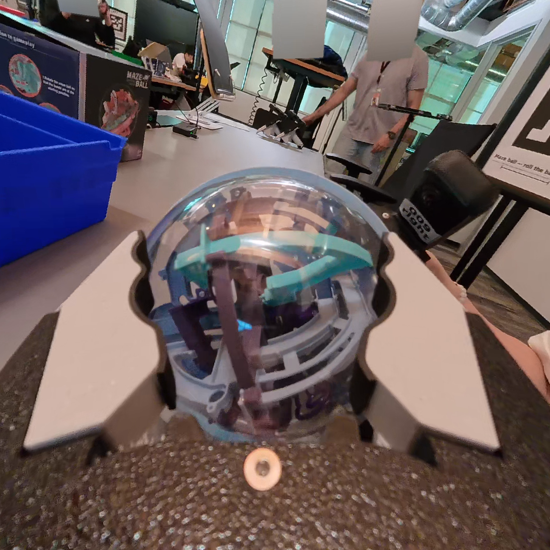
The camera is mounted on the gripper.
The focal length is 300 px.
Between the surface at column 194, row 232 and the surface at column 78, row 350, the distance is 8cm.
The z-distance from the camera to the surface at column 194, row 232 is 14cm.
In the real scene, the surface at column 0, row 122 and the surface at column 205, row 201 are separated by 37cm, point to point.
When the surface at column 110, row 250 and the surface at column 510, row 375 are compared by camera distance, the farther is the surface at column 110, row 250.
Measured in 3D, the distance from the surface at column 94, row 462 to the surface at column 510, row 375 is 9cm.
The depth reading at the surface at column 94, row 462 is 6cm.
